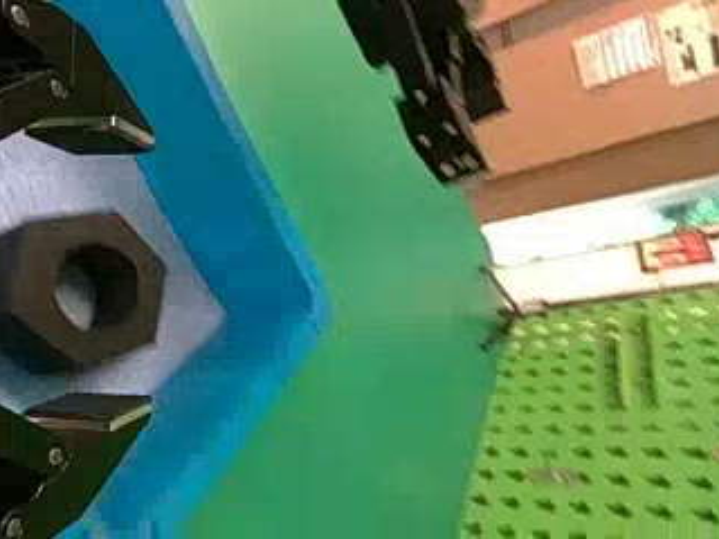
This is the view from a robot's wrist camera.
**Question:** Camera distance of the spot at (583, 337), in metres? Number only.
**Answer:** 0.979

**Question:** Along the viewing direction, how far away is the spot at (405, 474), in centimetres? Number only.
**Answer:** 62.8

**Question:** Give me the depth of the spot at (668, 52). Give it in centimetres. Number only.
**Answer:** 197.4

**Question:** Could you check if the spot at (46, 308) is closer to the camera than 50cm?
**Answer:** Yes

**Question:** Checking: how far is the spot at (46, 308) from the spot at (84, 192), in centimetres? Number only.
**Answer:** 9.6

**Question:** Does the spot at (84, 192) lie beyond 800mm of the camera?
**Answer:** No

